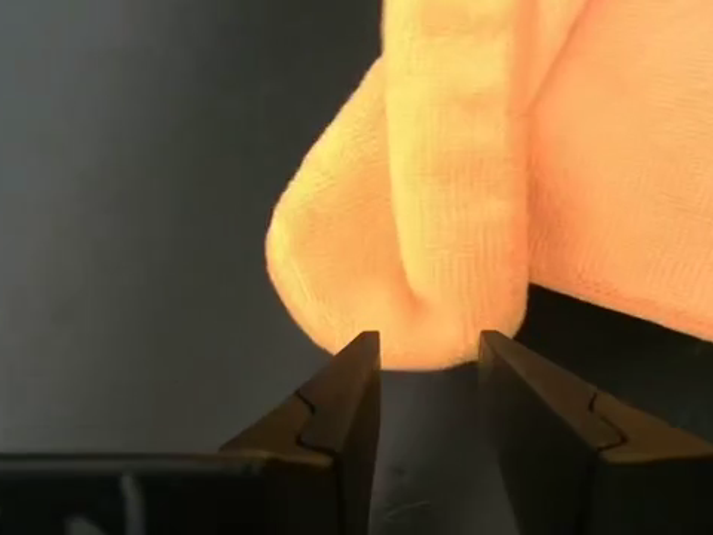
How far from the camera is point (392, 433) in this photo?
0.158 metres

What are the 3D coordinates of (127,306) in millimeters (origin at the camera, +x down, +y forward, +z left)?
(16, 198, 92)

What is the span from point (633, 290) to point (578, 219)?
0.95 inches

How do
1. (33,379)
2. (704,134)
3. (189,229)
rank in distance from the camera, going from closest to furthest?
(704,134)
(189,229)
(33,379)

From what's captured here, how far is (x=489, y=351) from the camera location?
0.310 ft

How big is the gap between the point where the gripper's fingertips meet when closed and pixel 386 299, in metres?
0.027

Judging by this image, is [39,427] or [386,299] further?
[39,427]

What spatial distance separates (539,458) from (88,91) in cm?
21.0

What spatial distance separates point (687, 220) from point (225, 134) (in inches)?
5.85

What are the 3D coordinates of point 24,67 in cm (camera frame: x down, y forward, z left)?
(-8.4, 21.1, 13.9)

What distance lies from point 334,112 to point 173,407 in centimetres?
12.9

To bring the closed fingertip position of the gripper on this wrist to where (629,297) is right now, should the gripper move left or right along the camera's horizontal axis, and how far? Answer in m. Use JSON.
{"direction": "right", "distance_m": 0.056}

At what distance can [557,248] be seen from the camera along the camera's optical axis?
0.429ft

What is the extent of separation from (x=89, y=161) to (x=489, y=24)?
164 millimetres

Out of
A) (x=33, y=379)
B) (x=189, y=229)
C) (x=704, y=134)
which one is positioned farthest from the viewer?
(x=33, y=379)

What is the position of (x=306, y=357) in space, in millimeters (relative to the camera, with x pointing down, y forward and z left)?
(31, 168, 17)

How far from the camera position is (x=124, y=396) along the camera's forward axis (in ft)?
0.663

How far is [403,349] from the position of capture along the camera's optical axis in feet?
0.417

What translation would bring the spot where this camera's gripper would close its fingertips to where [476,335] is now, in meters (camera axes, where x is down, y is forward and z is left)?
(-0.003, 0.014, -0.014)

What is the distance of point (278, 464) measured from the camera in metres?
0.038

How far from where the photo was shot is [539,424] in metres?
0.072

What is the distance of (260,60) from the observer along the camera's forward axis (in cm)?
16.8

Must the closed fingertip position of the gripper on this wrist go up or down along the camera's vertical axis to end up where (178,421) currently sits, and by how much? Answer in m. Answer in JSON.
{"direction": "down", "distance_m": 0.040}

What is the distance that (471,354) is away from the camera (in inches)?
4.88

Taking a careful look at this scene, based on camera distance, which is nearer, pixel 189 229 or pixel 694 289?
pixel 694 289

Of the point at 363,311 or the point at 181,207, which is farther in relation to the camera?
the point at 181,207

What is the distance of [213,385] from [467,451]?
0.097 m
